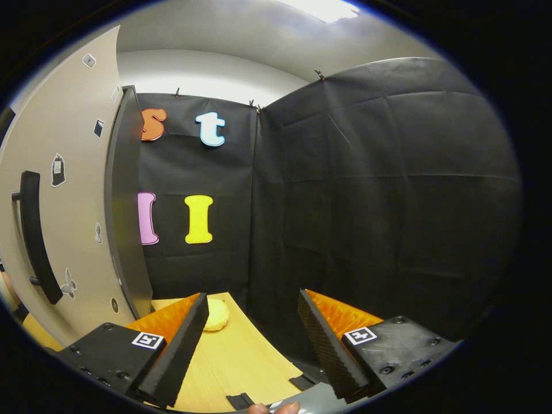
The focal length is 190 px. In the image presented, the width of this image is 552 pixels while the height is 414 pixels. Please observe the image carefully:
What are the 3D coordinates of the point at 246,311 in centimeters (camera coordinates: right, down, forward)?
(-17.8, 81.2, 108.6)

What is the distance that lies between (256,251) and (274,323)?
51.2 centimetres

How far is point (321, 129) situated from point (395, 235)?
56.3cm

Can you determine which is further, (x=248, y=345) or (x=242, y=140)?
(x=242, y=140)

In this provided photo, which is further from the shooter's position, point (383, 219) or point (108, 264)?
point (383, 219)

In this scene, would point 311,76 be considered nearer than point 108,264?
No

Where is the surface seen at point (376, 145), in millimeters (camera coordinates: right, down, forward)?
(370, -249, 570)

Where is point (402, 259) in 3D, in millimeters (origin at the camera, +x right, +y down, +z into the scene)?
(427, 187, 495)

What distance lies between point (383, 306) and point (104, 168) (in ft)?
3.091

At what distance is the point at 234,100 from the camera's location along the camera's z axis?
105.4cm

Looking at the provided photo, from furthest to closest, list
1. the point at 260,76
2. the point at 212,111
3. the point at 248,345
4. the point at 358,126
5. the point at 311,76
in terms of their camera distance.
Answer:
the point at 311,76 → the point at 260,76 → the point at 212,111 → the point at 358,126 → the point at 248,345

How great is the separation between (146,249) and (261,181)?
740 millimetres

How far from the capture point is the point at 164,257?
2.610 feet

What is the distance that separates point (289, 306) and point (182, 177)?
92.6 cm

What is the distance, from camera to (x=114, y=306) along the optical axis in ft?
0.713

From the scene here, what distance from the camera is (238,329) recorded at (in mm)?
531

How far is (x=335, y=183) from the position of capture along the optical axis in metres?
0.700

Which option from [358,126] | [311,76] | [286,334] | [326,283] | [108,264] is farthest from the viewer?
[311,76]

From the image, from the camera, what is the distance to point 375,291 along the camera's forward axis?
0.541 meters

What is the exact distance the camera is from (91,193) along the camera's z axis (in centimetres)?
21.5

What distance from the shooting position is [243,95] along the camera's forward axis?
1.104 metres

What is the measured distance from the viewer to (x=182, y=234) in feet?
2.803

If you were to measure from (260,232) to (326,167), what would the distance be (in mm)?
530
